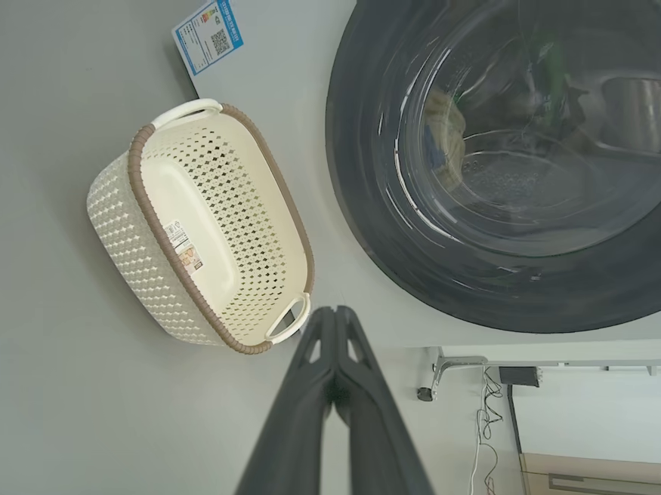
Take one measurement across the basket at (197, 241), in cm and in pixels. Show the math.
Real span ≈ 23.8 cm
Endpoints: (126, 281), (288, 191)
Apparent span = √((288 - 126)² + (281 - 191)²) = 185 px
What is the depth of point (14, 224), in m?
0.36
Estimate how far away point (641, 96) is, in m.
0.37
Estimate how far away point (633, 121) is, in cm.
37.9
